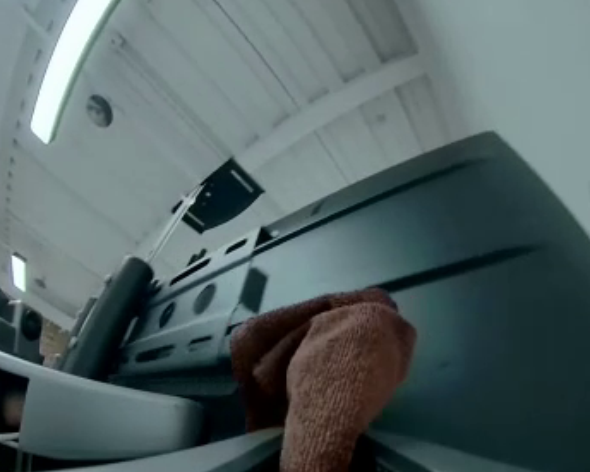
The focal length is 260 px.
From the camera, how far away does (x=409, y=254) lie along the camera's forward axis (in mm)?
215

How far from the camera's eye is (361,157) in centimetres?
162.1

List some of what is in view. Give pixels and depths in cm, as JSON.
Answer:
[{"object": "bunched rust-brown terry cloth", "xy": [331, 364], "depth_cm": 8.3}]

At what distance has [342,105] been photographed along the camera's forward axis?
141.4 centimetres

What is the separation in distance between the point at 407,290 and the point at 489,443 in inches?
4.85

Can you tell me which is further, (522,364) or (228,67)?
(228,67)

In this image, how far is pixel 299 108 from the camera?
1508 millimetres

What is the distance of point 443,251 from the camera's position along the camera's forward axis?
0.636ft

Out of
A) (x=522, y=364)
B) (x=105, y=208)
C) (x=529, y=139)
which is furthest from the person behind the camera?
(x=105, y=208)

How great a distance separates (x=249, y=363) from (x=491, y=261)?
18.0cm

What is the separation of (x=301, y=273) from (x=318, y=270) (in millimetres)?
24

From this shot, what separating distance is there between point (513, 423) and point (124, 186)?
8.357 ft

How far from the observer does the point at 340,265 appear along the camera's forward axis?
262 mm

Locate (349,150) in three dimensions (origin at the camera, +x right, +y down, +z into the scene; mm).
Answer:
(326, -543, 1611)

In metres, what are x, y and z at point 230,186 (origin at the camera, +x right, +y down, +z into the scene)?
(-0.150, -0.118, 0.616)

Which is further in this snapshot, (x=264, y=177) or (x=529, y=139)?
(x=264, y=177)

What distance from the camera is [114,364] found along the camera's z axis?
0.245 m

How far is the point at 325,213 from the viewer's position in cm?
35.3
